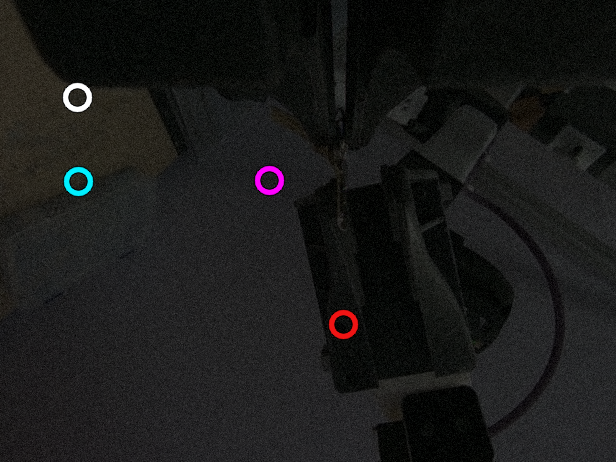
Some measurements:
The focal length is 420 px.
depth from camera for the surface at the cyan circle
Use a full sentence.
The surface at the cyan circle is at a depth of 0.549 m.
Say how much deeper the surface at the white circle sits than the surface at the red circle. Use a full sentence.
With the surface at the red circle set to zero depth, the surface at the white circle sits at 0.272 m.
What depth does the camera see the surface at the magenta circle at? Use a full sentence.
From the viewpoint of this photo, the surface at the magenta circle is 0.749 m away.
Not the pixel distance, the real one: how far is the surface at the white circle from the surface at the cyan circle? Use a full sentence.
Going straight from the surface at the white circle to the surface at the cyan circle covers 0.124 m.
